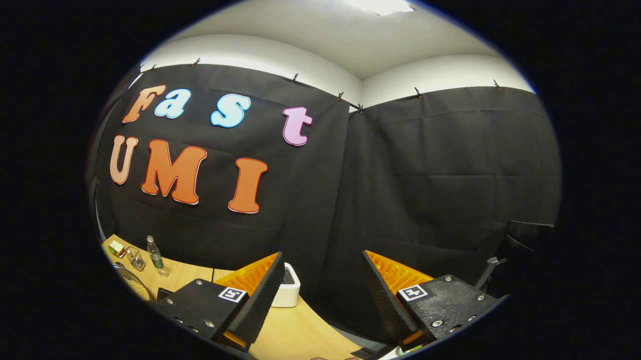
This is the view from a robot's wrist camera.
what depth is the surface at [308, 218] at The distance between the lens and the surface at [308, 218] is 95.2 centimetres.
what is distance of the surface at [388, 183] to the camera Seen from the camera, the surface at [388, 183] lies at a depth of 81.4 centimetres.
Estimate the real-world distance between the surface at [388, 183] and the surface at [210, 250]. As the crow flies, the surface at [388, 183] to the surface at [210, 250] is 105.9 centimetres.
